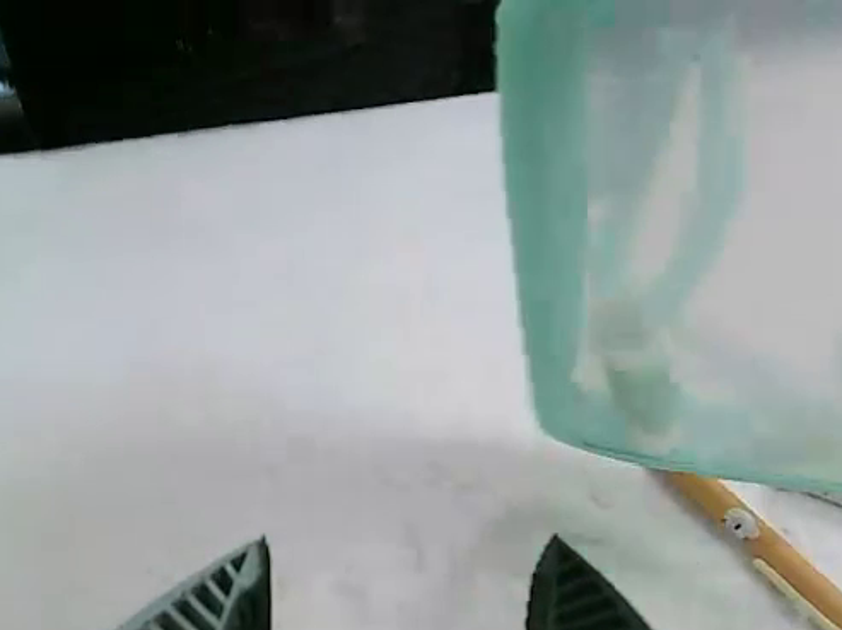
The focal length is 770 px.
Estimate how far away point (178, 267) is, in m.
0.36
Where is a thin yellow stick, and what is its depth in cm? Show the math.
Pixel: (776, 554)
Endpoints: (756, 570), (785, 539)
Apparent size = sqrt((785 - 756)^2 + (570 - 539)^2) = 42 px
Real size ≈ 1.4 cm
Depth = focal length * real size / apparent size = 770 * 1.4 / 42 = 25.7 cm
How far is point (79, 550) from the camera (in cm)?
28.2
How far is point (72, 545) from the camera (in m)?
0.28
